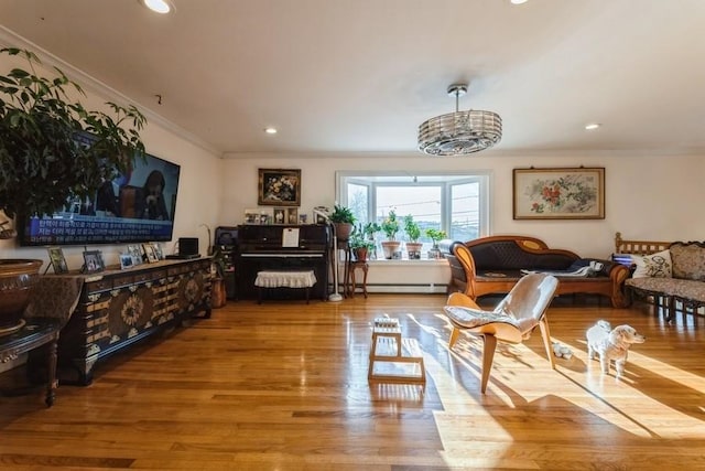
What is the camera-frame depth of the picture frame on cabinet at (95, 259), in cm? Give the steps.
Edges: (93, 249), (93, 272)
True size across the line of sight ≈ 17.2 cm
Size in the image = 272 − 249 = 23 px
Focal length ≈ 300 px
Depth = focal length × true size ÷ size in the image = 300 × 17.2 ÷ 23 = 224.3 cm
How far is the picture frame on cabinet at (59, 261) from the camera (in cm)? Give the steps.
Edges: (55, 247), (60, 273)
True size across the line of sight ≈ 19.5 cm
Size in the image = √((60 − 55)² + (273 − 247)²) = 26 px
Depth = focal length × true size ÷ size in the image = 300 × 19.5 ÷ 26 = 225.0 cm
